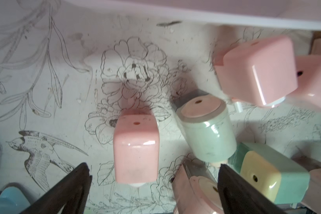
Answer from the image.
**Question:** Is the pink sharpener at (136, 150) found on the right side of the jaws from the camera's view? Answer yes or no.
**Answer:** No.

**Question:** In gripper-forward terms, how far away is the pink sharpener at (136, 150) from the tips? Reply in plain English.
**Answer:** 0.044 m from the fingertips.

